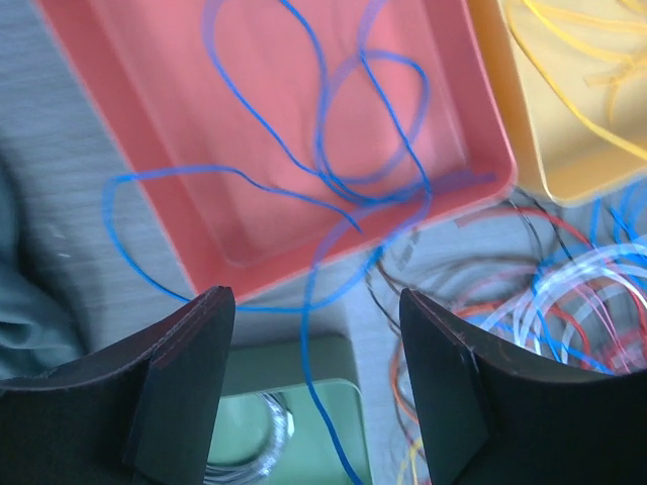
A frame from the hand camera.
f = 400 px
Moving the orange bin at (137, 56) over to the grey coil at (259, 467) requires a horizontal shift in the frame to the right.
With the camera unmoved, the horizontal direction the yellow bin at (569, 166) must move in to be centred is left.
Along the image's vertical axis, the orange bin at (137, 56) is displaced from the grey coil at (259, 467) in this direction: up.
